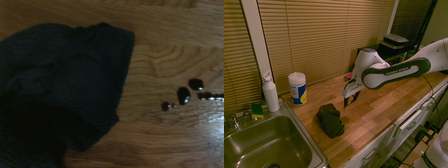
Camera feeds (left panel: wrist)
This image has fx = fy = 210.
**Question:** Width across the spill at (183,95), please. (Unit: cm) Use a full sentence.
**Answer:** Width-wise, the spill at (183,95) comes in at 1.5 cm.

